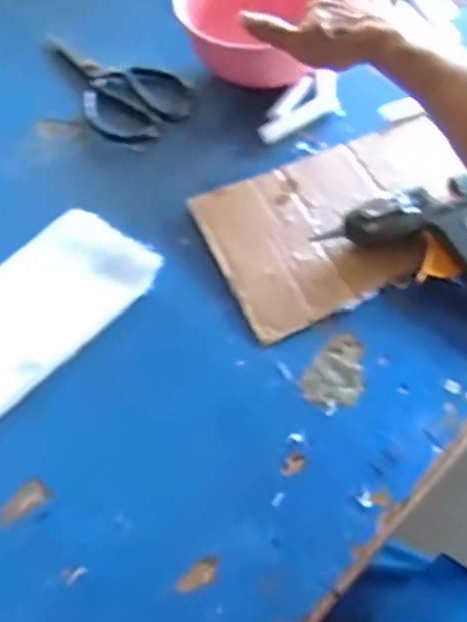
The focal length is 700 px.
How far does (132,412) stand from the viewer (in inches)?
19.16

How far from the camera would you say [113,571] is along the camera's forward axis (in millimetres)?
439

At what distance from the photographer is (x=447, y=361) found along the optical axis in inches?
18.87

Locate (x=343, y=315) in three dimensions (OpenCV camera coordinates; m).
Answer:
(0.082, 0.002, 0.509)

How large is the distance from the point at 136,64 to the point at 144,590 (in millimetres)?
474

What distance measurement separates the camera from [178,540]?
0.444 m

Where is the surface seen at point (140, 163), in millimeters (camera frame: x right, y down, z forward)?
(-79, -131, 624)

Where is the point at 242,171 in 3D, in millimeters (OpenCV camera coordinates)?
(9, -121, 603)

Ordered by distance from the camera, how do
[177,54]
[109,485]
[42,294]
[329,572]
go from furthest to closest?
[177,54], [42,294], [109,485], [329,572]

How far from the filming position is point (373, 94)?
24.00 inches

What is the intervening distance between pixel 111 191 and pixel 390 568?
1.272 feet

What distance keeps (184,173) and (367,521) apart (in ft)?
1.101

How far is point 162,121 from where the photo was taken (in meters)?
0.637

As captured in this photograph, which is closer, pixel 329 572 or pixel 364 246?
pixel 329 572

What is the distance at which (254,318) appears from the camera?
51.5 centimetres

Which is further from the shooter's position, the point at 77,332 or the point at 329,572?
the point at 77,332

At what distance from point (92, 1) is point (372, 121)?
1.114ft

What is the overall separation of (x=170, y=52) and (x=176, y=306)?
0.298 m

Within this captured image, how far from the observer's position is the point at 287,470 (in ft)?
1.485

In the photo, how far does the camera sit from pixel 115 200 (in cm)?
60.3

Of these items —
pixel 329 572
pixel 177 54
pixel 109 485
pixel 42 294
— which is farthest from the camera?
pixel 177 54

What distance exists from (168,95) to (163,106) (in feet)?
0.054

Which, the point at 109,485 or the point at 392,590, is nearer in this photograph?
the point at 109,485
